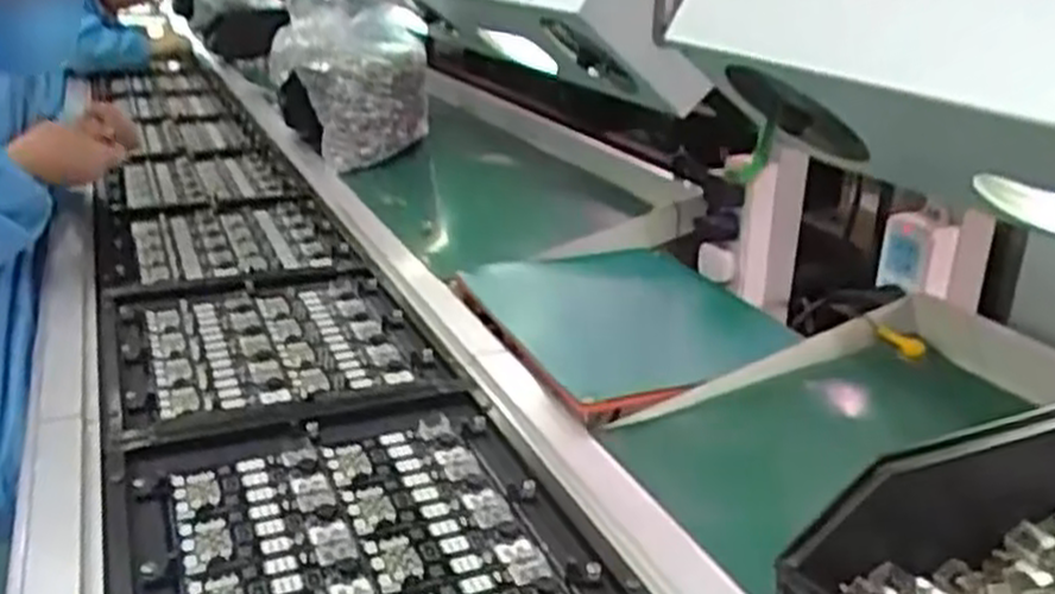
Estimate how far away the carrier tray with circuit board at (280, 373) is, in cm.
80.2
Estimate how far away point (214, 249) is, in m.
1.052
